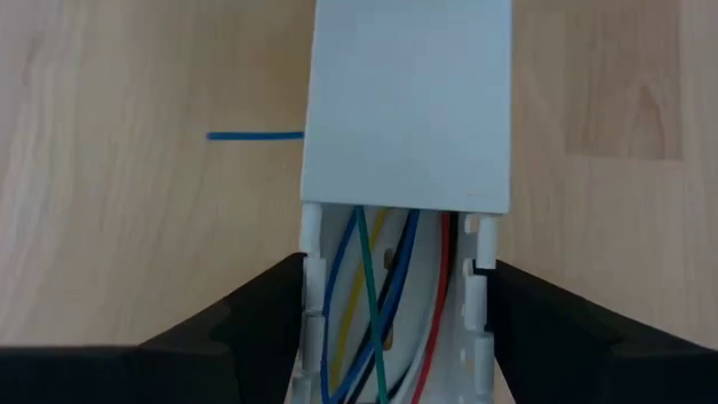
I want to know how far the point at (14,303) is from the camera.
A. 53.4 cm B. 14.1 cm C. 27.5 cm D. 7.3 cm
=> B.
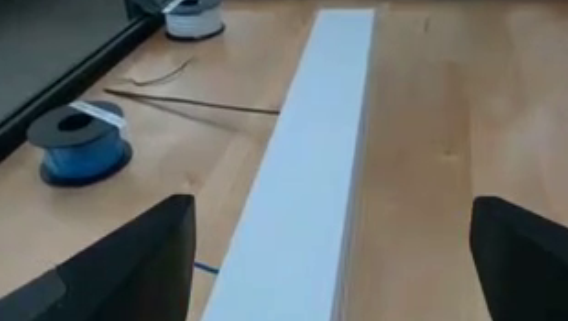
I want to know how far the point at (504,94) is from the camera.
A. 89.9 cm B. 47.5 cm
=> B.
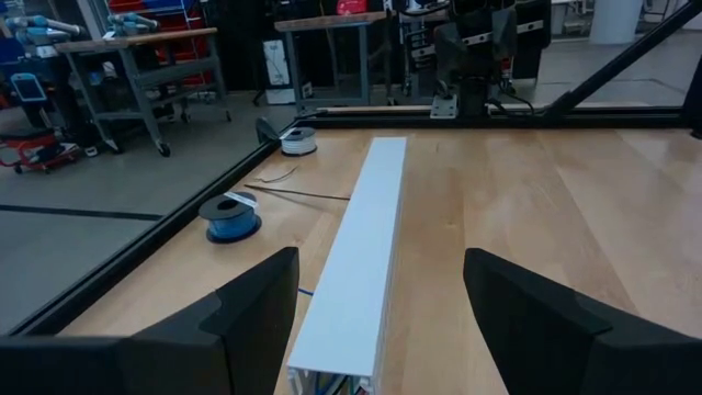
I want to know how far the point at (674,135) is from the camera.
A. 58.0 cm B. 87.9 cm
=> A.
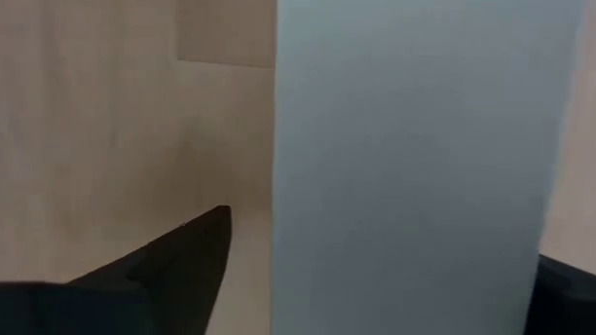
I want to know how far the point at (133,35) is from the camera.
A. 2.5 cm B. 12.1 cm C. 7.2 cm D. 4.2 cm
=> B.
